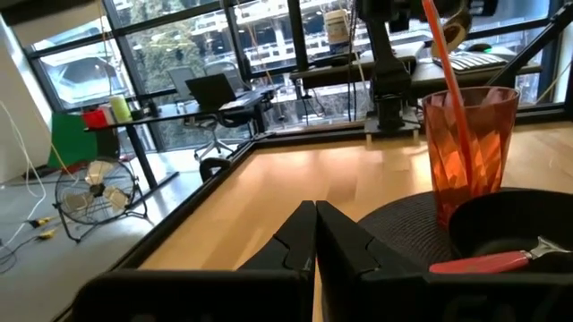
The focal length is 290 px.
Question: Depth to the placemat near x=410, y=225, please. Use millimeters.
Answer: Approximately 375 mm.

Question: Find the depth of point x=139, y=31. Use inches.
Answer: Approximately 136 in.

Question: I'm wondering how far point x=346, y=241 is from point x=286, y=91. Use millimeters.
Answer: 3411 mm or so.

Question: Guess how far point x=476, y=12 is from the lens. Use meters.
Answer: Maybe 0.43 m.

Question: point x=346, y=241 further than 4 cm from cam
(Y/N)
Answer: Y.

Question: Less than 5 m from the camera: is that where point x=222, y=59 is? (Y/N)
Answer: Y.

